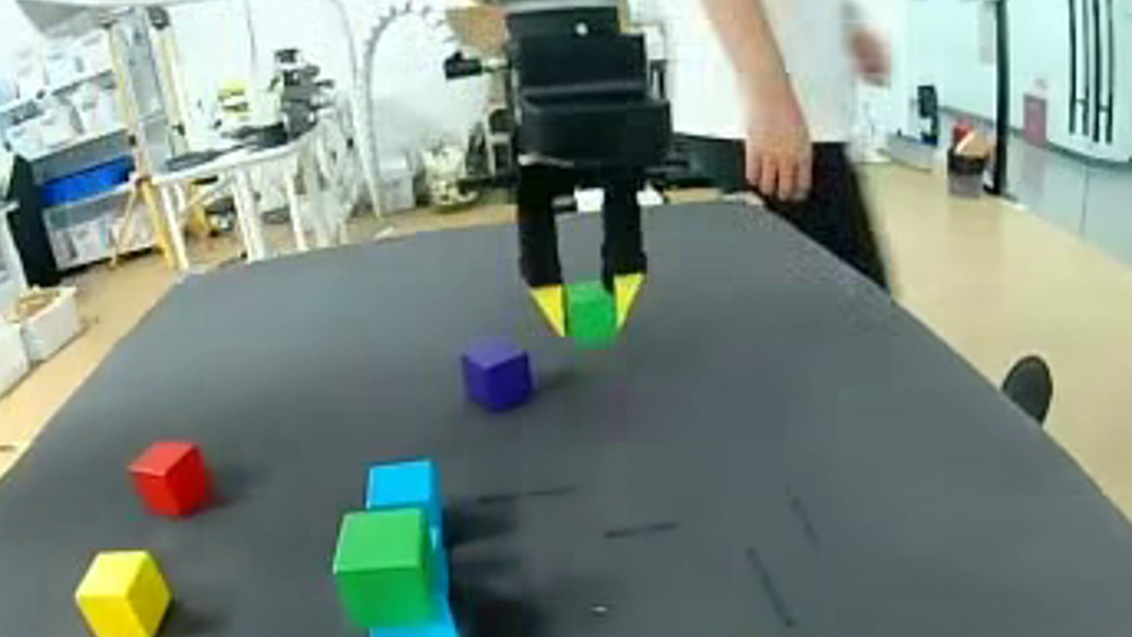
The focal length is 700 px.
From this photo, how wide is the green cube at pixel 384,549? -> 0.032 meters
Which is further into the scene, the green cube at pixel 384,549 or the purple cube at pixel 496,368? -> the purple cube
Taking depth into account, what's the distance between the purple cube at pixel 496,368 and the red cube at pixel 173,483? -> 0.192 meters
